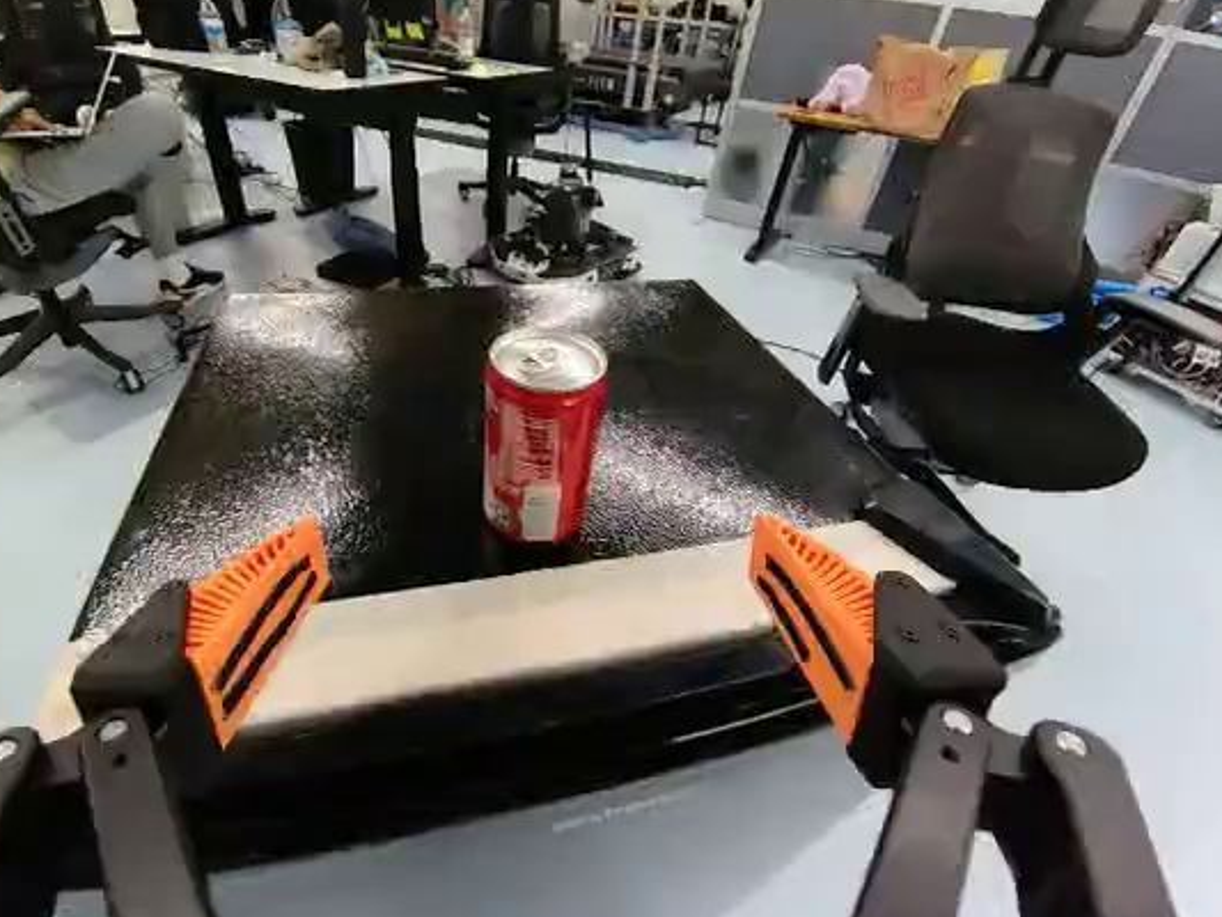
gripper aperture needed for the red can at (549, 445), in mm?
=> 55 mm
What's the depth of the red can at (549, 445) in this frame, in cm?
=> 25.3 cm
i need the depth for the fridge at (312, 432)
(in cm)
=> 35.0 cm
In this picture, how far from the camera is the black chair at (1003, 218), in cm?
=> 119.1 cm
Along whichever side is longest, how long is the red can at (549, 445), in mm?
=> 109 mm
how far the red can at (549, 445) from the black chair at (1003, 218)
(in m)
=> 1.452 m
